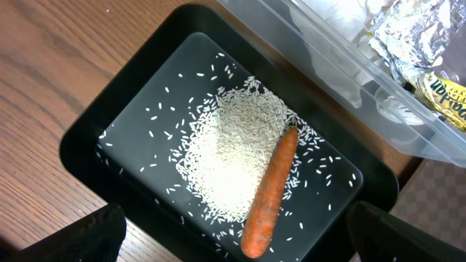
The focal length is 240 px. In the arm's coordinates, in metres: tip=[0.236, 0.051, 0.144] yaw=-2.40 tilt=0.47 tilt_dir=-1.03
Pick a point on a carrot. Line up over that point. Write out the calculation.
Carrot: pixel (261, 221)
Spot straight below the gripper: (218, 165)
Error right in the image ≈ 0.040 m
Error up in the image ≈ -0.050 m
Image right, in the arm's axes = (cos(yaw), sin(yaw)) = (cos(-2.40), sin(-2.40)) = (-0.737, -0.675)
Image up, in the arm's axes = (-sin(yaw), cos(yaw)) = (0.675, -0.737)
Move = error right × image right + error up × image up = 0.040 × (-0.737, -0.675) + (-0.050) × (0.675, -0.737) = (-0.063, 0.010) m
Target = tip + move = (0.236, 0.051) + (-0.063, 0.010) = (0.173, 0.061) m
Length of the move = √((-0.063)² + 0.010²) = 0.064 m
Lined up already (within 0.02 m)? 0.064 ≥ 0.02, so no
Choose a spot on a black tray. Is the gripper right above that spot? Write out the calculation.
Black tray: pixel (132, 188)
Spot straight below the gripper: (218, 165)
Error right in the image ≈ -0.086 m
Error up in the image ≈ -0.024 m
Image right, in the arm's axes = (cos(yaw), sin(yaw)) = (cos(-2.40), sin(-2.40)) = (-0.737, -0.675)
Image up, in the arm's axes = (-sin(yaw), cos(yaw)) = (0.675, -0.737)
Move = error right × image right + error up × image up = -0.086 × (-0.737, -0.675) + (-0.024) × (0.675, -0.737) = (0.047, 0.076) m
Target = tip + move = (0.236, 0.051) + (0.047, 0.076) = (0.283, 0.127) m
Length of the move = √(0.047² + 0.076²) = 0.089 m
Lined up (within 0.02 m)? 0.089 ≥ 0.02, so no
